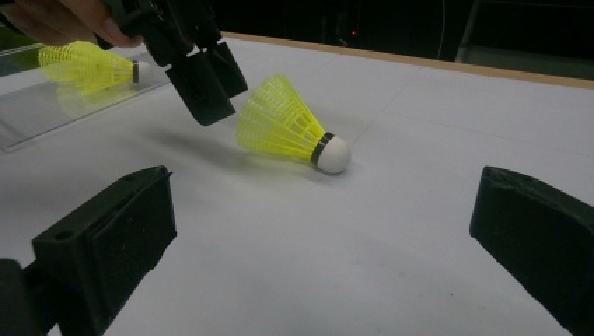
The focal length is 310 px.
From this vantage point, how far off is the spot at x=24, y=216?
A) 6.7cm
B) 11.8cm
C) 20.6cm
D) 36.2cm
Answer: C)
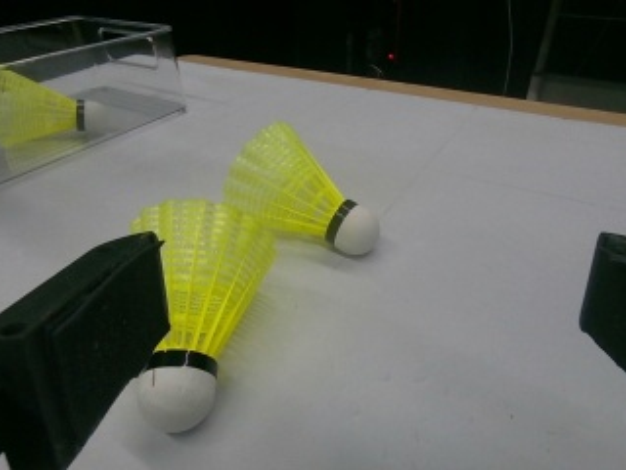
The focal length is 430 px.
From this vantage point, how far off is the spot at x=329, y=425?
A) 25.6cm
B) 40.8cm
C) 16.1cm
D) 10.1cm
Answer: C)
